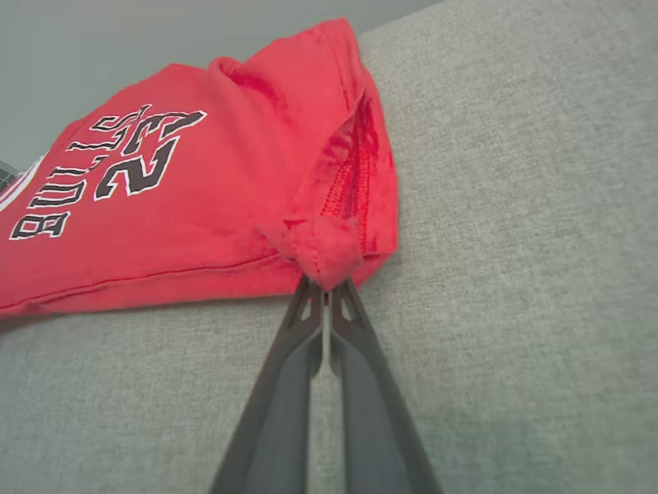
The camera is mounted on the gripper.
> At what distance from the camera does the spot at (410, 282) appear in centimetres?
12.7 centimetres
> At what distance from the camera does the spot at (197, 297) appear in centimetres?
15.0 centimetres
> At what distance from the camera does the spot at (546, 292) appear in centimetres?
11.1 centimetres
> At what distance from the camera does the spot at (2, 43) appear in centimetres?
40.3 centimetres
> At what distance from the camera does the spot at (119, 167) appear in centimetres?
22.7 centimetres
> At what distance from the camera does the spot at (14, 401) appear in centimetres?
17.3 centimetres
